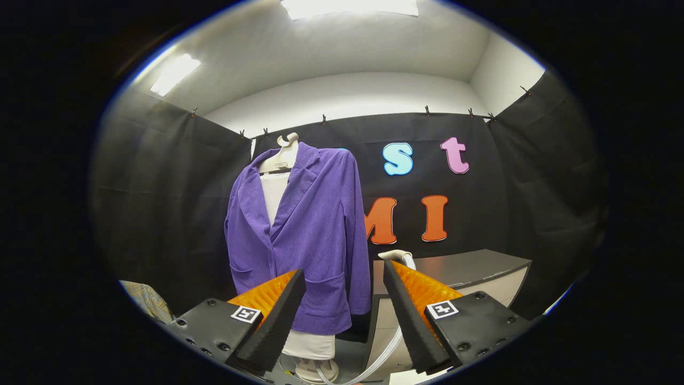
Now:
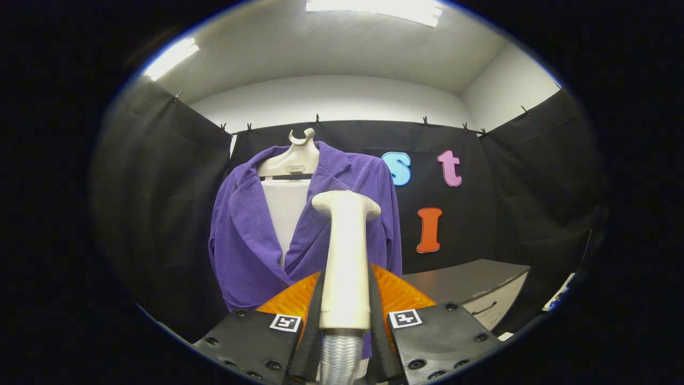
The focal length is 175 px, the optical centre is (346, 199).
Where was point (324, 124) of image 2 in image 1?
[330, 123]
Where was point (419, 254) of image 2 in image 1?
[424, 242]
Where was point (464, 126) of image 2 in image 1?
[469, 112]
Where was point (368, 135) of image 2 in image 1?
[371, 129]
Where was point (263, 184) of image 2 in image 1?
[261, 178]
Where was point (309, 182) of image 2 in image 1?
[289, 173]
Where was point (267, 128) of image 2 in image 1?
[283, 131]
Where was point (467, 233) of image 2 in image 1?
[476, 222]
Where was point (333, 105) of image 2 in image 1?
[340, 103]
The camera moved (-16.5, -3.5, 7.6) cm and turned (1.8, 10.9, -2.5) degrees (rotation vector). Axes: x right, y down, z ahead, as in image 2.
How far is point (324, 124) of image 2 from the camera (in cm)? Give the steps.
In image 1: (330, 123)
Lens distortion: too large to triangulate
Depth ≈ 114.7 cm
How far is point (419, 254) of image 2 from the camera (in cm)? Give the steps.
In image 1: (424, 242)
Lens distortion: too large to triangulate
Depth ≈ 94.4 cm
